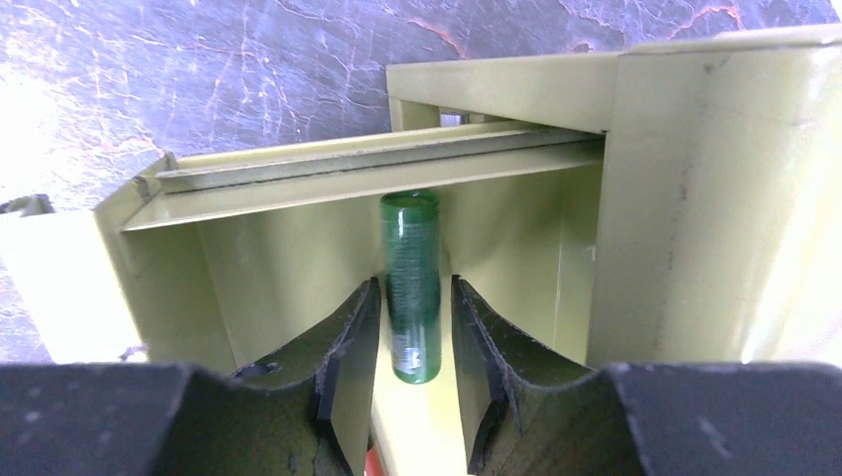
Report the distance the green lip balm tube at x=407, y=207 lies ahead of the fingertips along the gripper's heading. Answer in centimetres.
0.6 cm
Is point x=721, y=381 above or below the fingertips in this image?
below
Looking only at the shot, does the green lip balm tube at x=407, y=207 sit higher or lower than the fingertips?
higher
